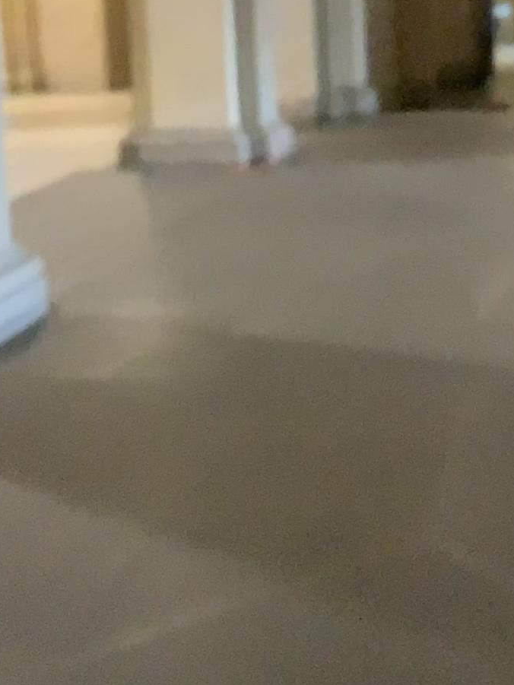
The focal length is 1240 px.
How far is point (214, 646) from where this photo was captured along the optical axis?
89.7 inches

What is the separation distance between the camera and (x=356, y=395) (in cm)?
352

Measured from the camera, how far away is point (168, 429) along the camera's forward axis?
3.34 m

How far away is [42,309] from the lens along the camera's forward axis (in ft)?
14.8

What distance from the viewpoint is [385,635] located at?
2282 millimetres

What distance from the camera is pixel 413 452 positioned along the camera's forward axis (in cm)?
310

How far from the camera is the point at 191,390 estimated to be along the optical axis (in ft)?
12.0

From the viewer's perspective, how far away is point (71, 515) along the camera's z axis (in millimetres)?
2862
